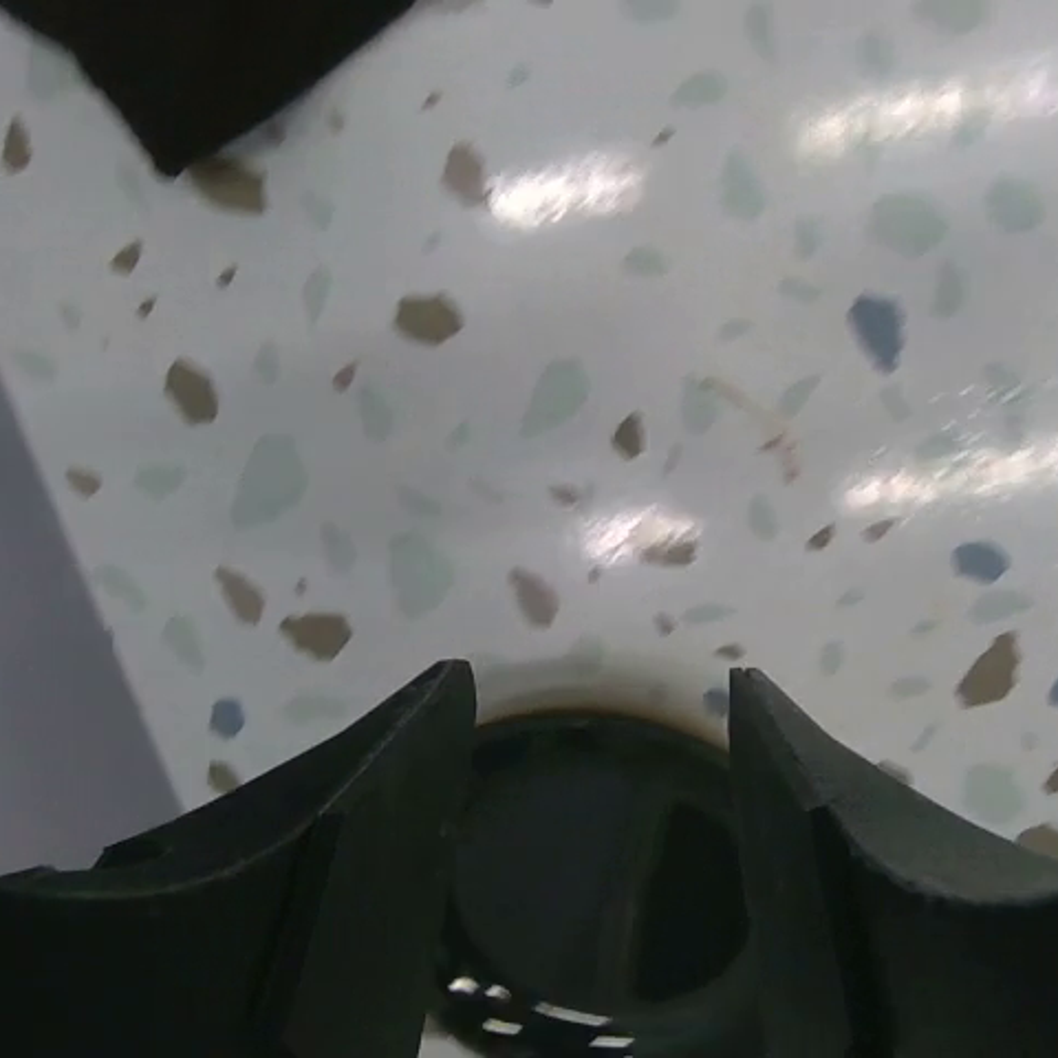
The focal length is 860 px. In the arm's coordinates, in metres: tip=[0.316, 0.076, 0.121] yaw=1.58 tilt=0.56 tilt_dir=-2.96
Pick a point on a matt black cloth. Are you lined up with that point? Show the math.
Matt black cloth: pixel (195, 71)
Going straight down, the gripper lands at: (654, 512)
Error right in the image ≈ -0.106 m
Error up in the image ≈ 0.112 m
Image right, in the arm's axes = (cos(yaw), sin(yaw)) = (cos(1.58), sin(1.58)) = (-0.009, 1.000)
Image up, in the arm's axes = (-sin(yaw), cos(yaw)) = (-1.000, -0.009)
Move = error right × image right + error up × image up = -0.106 × (-0.009, 1.000) + 0.112 × (-1.000, -0.009) = (-0.111, -0.107) m
Goal = tip + move = (0.316, 0.076) + (-0.111, -0.107) = (0.205, -0.031) m
Distance to move = √((-0.111)² + (-0.107)²) = 0.154 m
Lined up (within 0.02 m)? 0.154 ≥ 0.02, so no
